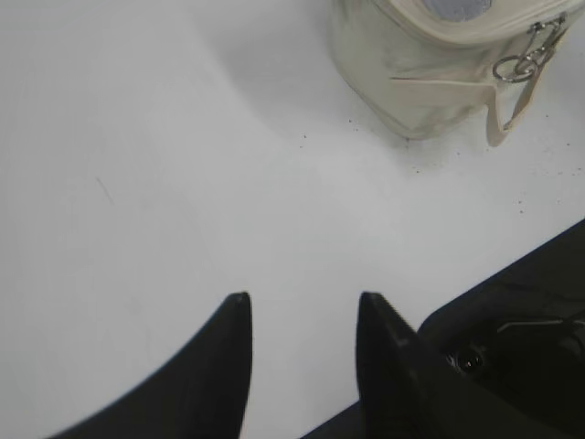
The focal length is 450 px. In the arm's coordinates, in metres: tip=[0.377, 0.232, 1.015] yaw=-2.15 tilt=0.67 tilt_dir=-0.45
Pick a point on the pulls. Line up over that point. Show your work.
Pulls: pixel (526, 57)
Going straight down, the gripper lands at: (329, 339)
Offset right in the picture ≈ 0.150 m
Offset up in the picture ≈ 0.202 m
Picture right, in the arm's axes = (cos(yaw), sin(yaw)) = (cos(-2.15), sin(-2.15)) = (-0.547, -0.837)
Picture up, in the arm's axes = (-sin(yaw), cos(yaw)) = (0.837, -0.547)
Move = offset right × picture right + offset up × picture up = 0.150 × (-0.547, -0.837) + 0.202 × (0.837, -0.547) = (0.087, -0.236) m
Target = tip + move = (0.377, 0.232) + (0.087, -0.236) = (0.464, -0.004) m
Distance to move = √(0.087² + (-0.236)²) = 0.252 m
Lined up before moving (within 0.02 m)? 0.252 ≥ 0.02, so no
